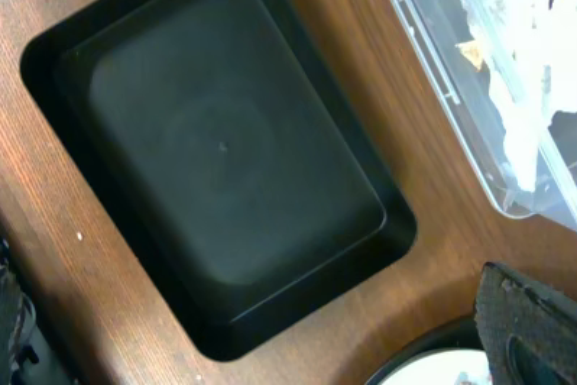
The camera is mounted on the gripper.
Q: lateral offset of the shallow black tray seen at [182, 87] from the end effector's fingertips. Roughly is fine. Don't use digits.

fifty-five millimetres to the left

Relative to where the hand is now, is the paper seen at [551, 32] left or right?

right

How far in front of the tool tip does the shallow black tray sit along the gripper's axis, ignoring sideways offset? Roughly is fine. Don't use digits.

two hundred seventy millimetres

How far is it, along the gripper's heading, from the fingertips to the paper seen at [551, 32]? Roughly is fine. Don't use digits.

two hundred sixty-three millimetres

